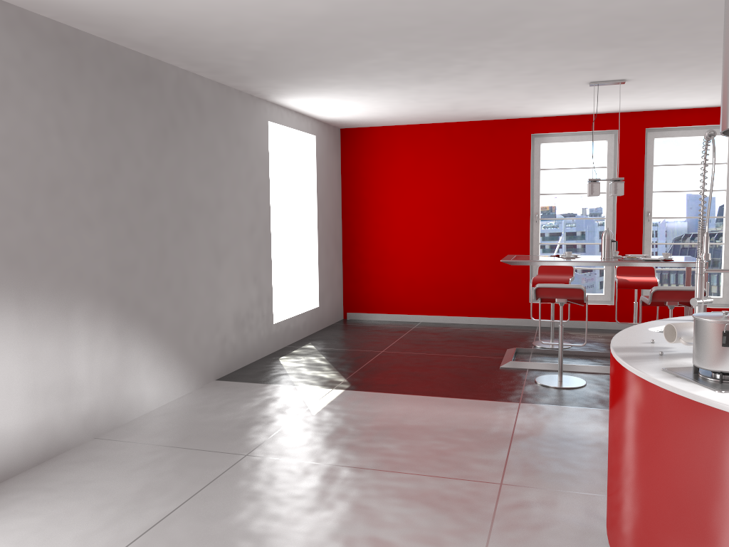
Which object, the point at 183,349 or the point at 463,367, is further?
the point at 463,367

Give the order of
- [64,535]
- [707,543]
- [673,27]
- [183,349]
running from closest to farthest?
[707,543] < [64,535] < [673,27] < [183,349]

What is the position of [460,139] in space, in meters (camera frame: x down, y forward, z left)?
(-1.71, 8.06, -1.23)

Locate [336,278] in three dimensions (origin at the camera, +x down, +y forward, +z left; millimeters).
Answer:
(62, 8468, 377)

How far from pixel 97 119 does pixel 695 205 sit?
6.56 metres

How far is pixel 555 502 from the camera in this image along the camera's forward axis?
3.11 m

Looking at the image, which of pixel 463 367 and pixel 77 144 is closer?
pixel 77 144

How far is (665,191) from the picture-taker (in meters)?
7.52

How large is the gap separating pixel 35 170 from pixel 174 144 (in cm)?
140

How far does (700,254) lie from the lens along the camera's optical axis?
3001mm

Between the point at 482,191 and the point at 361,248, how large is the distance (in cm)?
179

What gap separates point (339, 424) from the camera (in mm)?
4332

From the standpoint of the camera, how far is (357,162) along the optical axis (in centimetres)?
850

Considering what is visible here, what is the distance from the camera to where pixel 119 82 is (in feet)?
14.1

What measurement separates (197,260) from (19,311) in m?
1.83

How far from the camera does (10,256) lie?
3.47 metres

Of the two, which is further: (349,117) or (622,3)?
(349,117)

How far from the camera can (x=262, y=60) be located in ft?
15.7

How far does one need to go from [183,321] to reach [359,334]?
2.92 m

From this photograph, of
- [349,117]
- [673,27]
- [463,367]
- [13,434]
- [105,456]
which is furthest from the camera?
[349,117]

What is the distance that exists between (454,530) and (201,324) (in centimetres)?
313

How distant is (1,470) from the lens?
3439 millimetres

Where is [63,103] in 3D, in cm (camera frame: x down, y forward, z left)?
(-103, 382, 182)
